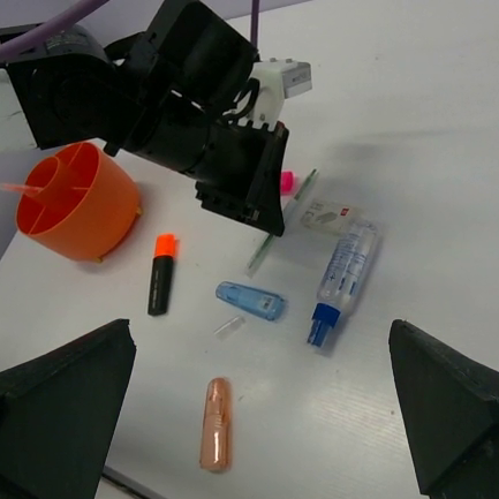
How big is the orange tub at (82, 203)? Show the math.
True size ≈ 14.8 cm
Edge pixels: (28, 237), (128, 176)
Size in pixels = √((128 - 28)² + (237 - 176)²) = 117 px
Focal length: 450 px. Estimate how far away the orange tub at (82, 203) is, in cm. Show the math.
Distance from the camera = focal length × true size / size in pixels = 450 × 14.8 / 117 = 56.9 cm
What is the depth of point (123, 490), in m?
0.449
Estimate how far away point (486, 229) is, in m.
0.398
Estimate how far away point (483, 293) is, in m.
0.376
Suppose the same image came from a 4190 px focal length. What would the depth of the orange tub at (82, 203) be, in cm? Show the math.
Distance from the camera = focal length × true size / size in pixels = 4190 × 14.8 / 117 = 530.0 cm
